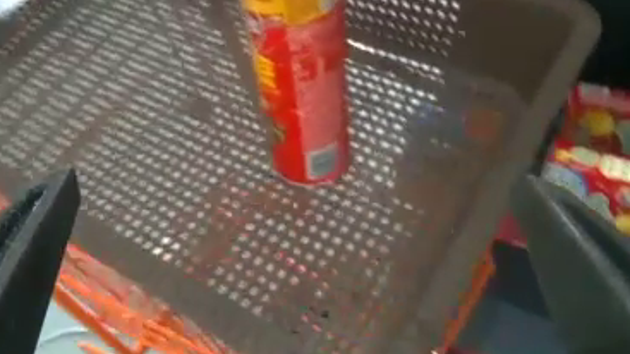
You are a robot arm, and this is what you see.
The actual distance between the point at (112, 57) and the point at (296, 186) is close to 25 centimetres.
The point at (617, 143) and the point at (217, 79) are 50 centimetres apart.
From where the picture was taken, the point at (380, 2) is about 52 centimetres away.
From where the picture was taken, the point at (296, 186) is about 48 centimetres away.
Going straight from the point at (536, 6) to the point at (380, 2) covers 13 centimetres.
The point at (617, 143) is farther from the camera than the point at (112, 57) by 17 centimetres.
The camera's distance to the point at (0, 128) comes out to 53 centimetres.
